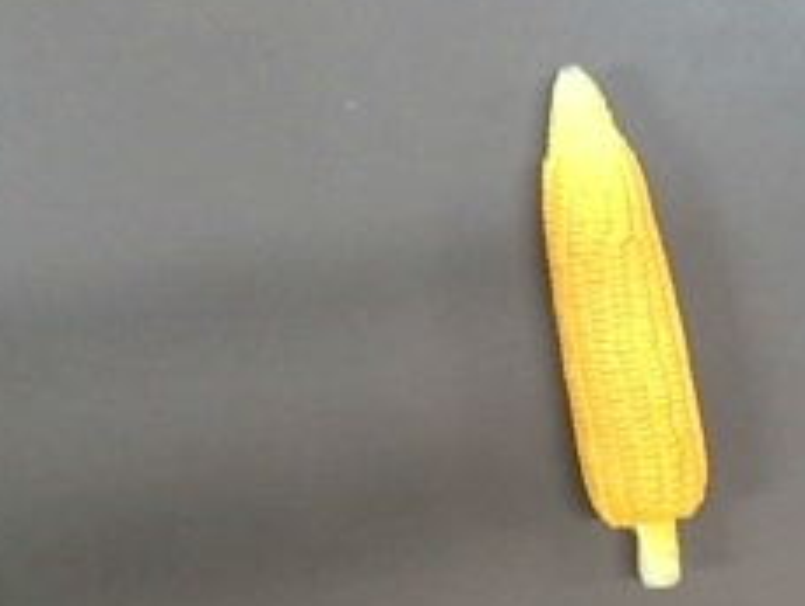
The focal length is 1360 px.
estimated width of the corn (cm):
5
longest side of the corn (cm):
21
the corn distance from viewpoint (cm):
53
